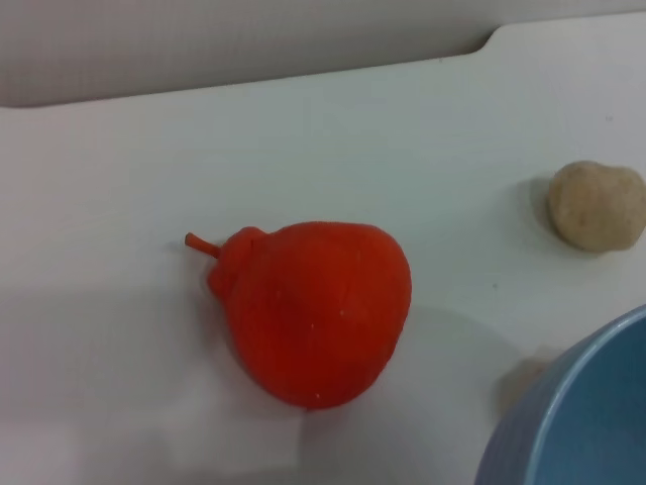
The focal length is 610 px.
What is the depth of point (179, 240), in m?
0.29
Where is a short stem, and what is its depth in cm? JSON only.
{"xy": [192, 239], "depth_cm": 28.3}
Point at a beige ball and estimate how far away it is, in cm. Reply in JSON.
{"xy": [596, 199], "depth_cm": 34.9}
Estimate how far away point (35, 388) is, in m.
0.24
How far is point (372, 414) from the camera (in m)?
0.28
